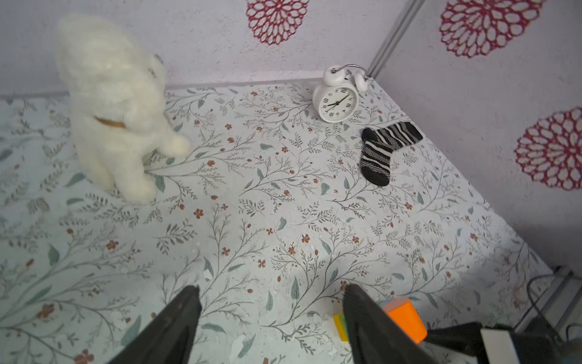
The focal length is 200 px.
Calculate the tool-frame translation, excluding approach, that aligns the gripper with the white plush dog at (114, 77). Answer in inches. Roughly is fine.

Left by 7 in, up by 3 in.

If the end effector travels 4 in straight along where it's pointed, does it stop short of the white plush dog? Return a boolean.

True

